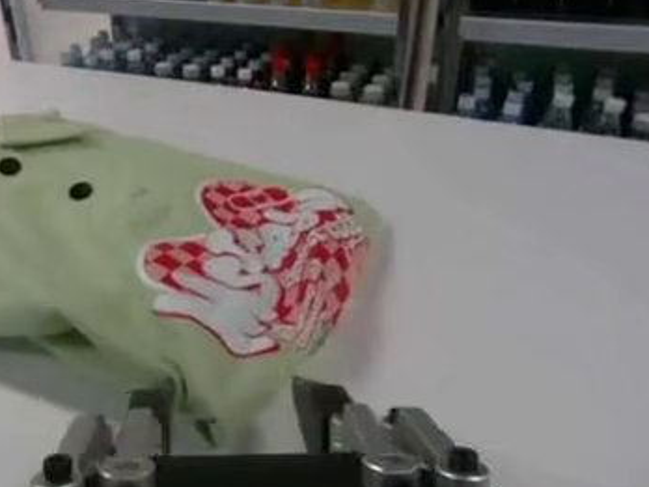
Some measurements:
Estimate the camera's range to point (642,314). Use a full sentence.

Point (642,314) appears at a camera distance of 337 millimetres.

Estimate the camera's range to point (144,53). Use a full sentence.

Point (144,53) appears at a camera distance of 1473 millimetres.

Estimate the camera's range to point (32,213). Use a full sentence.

Point (32,213) appears at a camera distance of 324 millimetres.

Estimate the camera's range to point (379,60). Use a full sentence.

Point (379,60) appears at a camera distance of 1445 millimetres.

